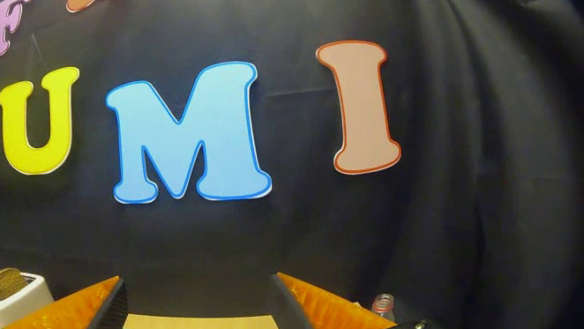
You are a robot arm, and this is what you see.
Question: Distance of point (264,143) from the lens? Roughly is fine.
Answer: around 545 millimetres

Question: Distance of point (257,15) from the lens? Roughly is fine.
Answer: around 538 millimetres

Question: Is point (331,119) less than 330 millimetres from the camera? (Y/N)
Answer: N

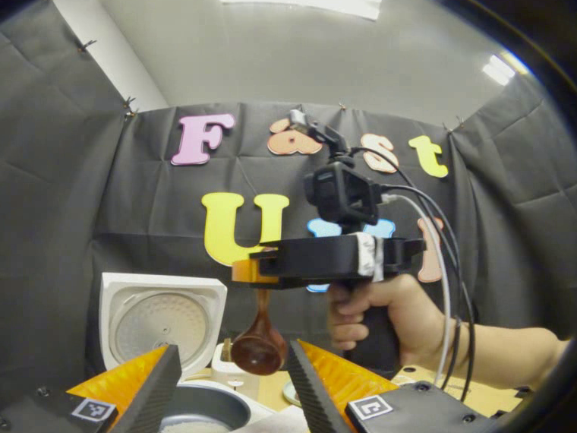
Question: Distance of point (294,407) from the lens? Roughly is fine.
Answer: around 285 millimetres

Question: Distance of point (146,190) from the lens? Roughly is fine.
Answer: around 950 millimetres

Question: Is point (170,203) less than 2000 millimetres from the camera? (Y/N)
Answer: Y

